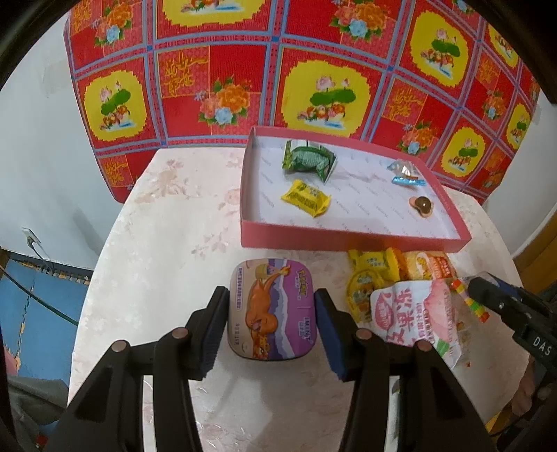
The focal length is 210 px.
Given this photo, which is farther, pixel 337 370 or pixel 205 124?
pixel 205 124

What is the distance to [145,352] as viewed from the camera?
6.5 centimetres

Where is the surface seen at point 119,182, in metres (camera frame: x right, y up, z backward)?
(-0.268, 0.098, -0.303)

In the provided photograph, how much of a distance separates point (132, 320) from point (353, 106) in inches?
13.23

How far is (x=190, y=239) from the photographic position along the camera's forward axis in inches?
6.97

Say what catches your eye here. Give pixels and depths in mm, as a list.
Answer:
- mint tin [273, 309]: 105 mm
- bench [157, 226]: 180 mm
- pink tray [348, 240]: 168 mm

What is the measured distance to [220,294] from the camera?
10.8cm

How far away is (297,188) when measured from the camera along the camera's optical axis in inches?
8.01

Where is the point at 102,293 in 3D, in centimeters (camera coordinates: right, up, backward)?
(-13.8, -4.7, -13.1)

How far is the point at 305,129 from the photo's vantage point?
0.26 metres

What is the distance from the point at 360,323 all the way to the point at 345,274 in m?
0.05

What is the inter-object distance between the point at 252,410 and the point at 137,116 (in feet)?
1.14

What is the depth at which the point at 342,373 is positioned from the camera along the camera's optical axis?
6.3 cm

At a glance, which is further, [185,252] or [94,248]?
[94,248]

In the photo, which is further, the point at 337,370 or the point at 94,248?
the point at 94,248

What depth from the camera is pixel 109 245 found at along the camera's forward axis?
0.16m

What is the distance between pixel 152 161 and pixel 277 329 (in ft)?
0.86

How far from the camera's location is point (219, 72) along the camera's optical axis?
0.629 feet
